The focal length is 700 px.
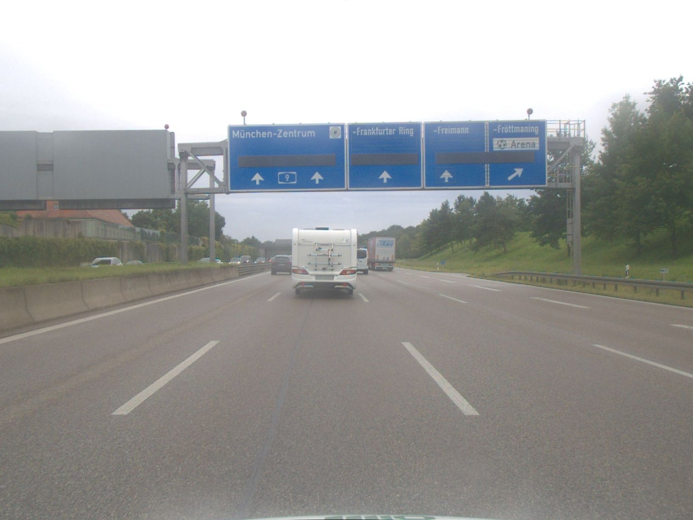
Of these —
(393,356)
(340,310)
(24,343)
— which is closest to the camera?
(393,356)

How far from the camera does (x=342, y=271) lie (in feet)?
81.8

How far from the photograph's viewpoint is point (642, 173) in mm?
51622

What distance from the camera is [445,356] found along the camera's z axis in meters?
11.0

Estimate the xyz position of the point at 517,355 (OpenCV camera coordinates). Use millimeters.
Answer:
(2754, 1455, 11282)

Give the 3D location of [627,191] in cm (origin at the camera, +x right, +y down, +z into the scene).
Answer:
(2045, -473, 5103)

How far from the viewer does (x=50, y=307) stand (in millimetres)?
16418

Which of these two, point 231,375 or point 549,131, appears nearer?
point 231,375

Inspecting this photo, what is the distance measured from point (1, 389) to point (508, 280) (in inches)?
1685

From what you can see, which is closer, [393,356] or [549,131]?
[393,356]

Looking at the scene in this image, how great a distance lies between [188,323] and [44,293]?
11.1 ft

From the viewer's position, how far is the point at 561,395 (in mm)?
7967

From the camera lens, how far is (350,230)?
25.2 meters

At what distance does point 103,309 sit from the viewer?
773 inches

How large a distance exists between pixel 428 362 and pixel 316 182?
31424 millimetres

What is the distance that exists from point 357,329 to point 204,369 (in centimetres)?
612

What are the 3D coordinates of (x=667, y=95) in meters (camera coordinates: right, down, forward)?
(25.11, -12.32, 54.82)

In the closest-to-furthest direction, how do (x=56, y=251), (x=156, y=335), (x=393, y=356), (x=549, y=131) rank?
(x=393, y=356) → (x=156, y=335) → (x=549, y=131) → (x=56, y=251)

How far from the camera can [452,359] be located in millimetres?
10672

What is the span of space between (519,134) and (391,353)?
1260 inches

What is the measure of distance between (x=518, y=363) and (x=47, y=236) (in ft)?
256

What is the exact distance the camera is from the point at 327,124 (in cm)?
4110
